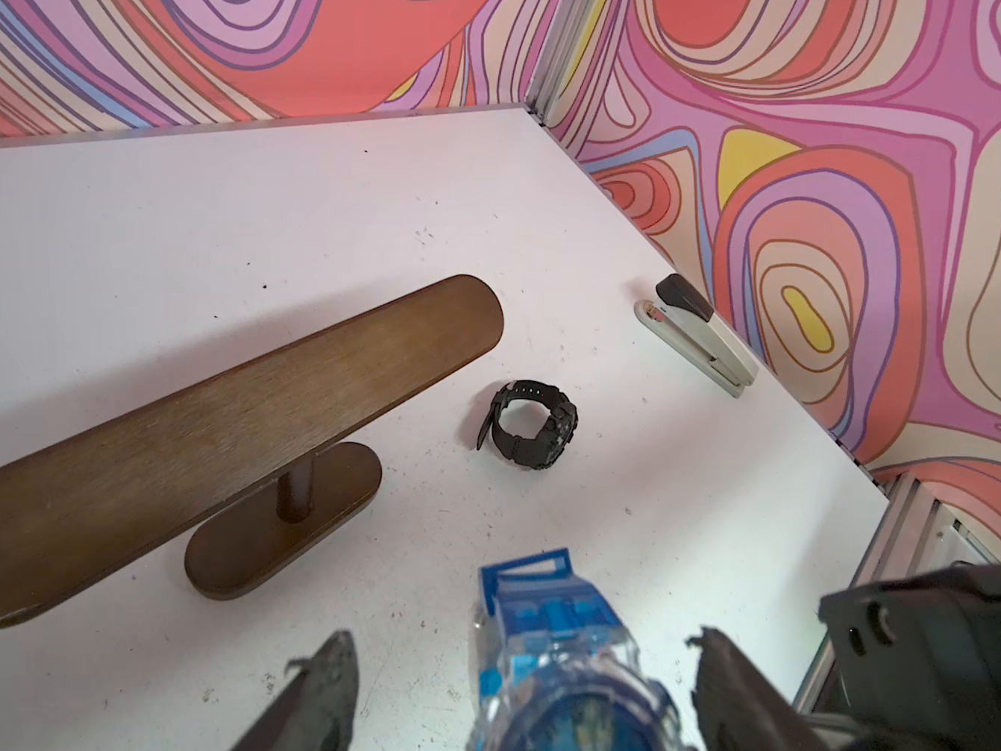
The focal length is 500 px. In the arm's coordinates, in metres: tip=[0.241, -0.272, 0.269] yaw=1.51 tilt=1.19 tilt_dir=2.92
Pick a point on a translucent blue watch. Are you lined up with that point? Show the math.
Translucent blue watch: at (576, 747)
Where the gripper would land if it went straight down: (523, 657)
Gap right in the image ≈ 0.006 m
Gap up in the image ≈ -0.014 m
Image right, in the arm's axes = (cos(yaw), sin(yaw)) = (cos(1.51), sin(1.51)) = (0.061, 0.998)
Image up, in the arm's axes = (-sin(yaw), cos(yaw)) = (-0.998, 0.061)
Move = gap right × image right + gap up × image up = 0.006 × (0.061, 0.998) + (-0.014) × (-0.998, 0.061) = (0.014, 0.005) m
Goal = tip + move = (0.241, -0.272) + (0.014, 0.005) = (0.255, -0.267) m
Distance to move = √(0.014² + 0.005²) = 0.015 m
Lined up (within 0.02 m)? 0.015 < 0.02, so yes
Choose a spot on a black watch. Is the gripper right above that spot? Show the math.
Black watch: at (537, 452)
Where the gripper would land if it went straight down: (523, 657)
Gap right in the image ≈ 0.104 m
Gap up in the image ≈ 0.191 m
Image right, in the arm's axes = (cos(yaw), sin(yaw)) = (cos(1.51), sin(1.51)) = (0.061, 0.998)
Image up, in the arm's axes = (-sin(yaw), cos(yaw)) = (-0.998, 0.061)
Move = gap right × image right + gap up × image up = 0.104 × (0.061, 0.998) + 0.191 × (-0.998, 0.061) = (-0.184, 0.115) m
Goal = tip + move = (0.241, -0.272) + (-0.184, 0.115) = (0.057, -0.157) m
Distance to move = √((-0.184)² + 0.115²) = 0.217 m
Lined up (within 0.02 m)? 0.217 ≥ 0.02, so no
